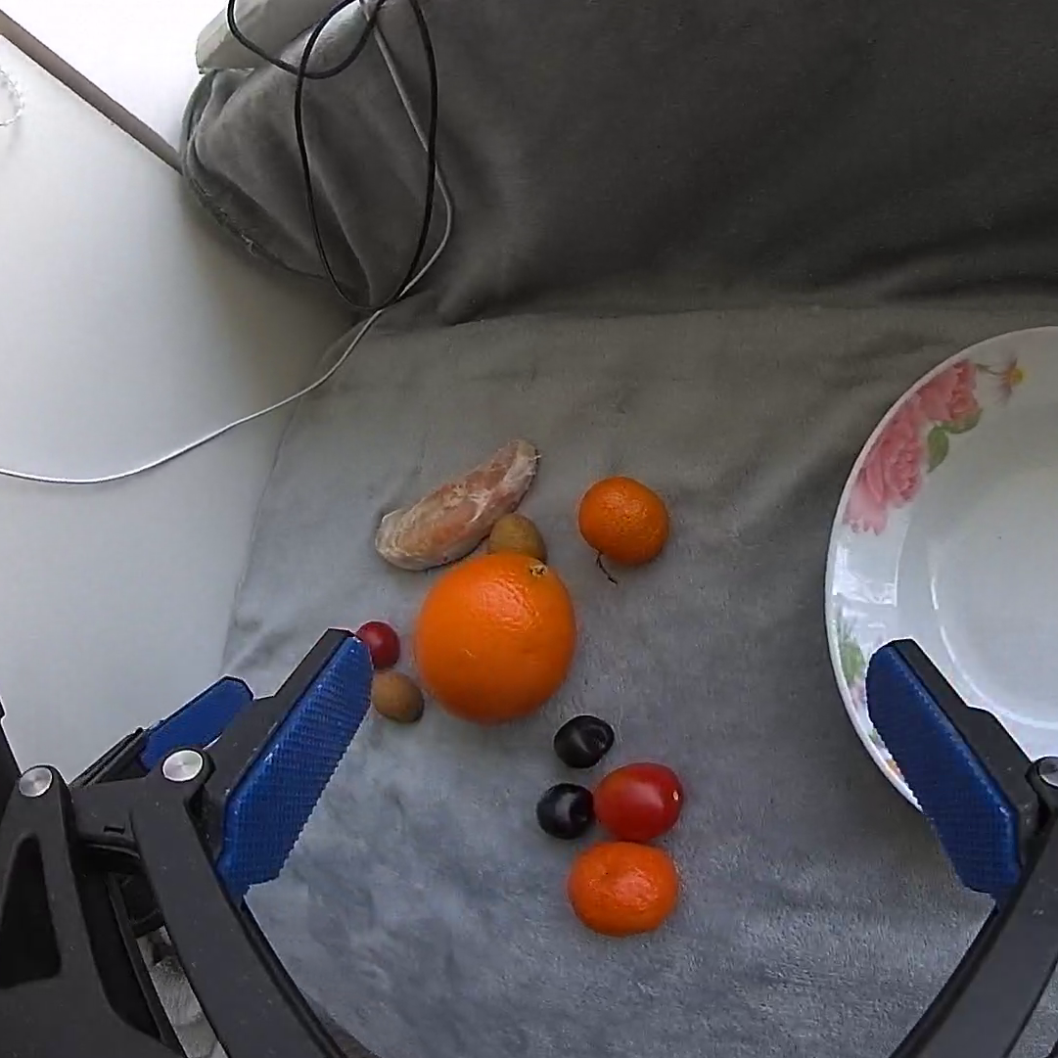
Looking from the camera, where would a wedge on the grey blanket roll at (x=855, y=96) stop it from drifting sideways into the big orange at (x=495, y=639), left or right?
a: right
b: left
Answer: b
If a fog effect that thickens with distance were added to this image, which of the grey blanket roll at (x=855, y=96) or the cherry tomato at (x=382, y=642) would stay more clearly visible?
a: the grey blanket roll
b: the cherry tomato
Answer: a
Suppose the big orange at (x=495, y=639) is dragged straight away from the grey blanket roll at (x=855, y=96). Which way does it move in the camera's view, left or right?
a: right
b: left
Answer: b
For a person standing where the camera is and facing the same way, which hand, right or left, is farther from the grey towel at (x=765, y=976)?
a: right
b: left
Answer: b
